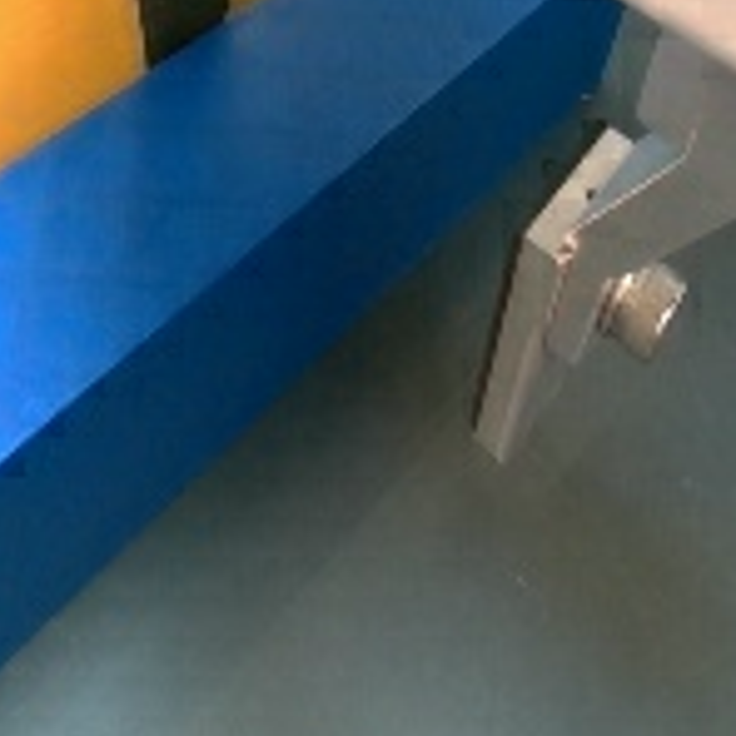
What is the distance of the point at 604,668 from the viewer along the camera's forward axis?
137mm

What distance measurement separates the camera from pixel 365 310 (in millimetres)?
167

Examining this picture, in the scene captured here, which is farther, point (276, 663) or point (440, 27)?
point (440, 27)

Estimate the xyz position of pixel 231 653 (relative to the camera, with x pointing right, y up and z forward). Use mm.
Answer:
(-23, -36, 127)

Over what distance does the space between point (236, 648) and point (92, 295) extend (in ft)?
0.164

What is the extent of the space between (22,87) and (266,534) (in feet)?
0.286

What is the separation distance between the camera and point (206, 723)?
0.397 feet

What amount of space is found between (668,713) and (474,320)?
0.068m

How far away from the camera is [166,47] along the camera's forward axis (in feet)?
0.537

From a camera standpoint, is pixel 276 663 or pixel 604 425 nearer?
pixel 276 663

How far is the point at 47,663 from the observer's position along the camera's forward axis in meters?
0.121

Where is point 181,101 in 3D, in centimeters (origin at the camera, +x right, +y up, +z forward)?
(-3.3, 3.5, 13.4)

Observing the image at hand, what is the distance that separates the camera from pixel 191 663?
12.5cm

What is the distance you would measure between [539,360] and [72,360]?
7.6cm

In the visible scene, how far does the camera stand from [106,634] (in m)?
0.125

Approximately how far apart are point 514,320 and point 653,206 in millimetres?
30

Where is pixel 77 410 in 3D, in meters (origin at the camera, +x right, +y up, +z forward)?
(-0.040, -0.004, 0.104)

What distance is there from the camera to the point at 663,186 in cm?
10.5

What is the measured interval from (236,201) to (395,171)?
1.38 inches

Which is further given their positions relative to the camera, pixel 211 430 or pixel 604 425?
pixel 604 425

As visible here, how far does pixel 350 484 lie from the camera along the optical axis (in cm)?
14.6
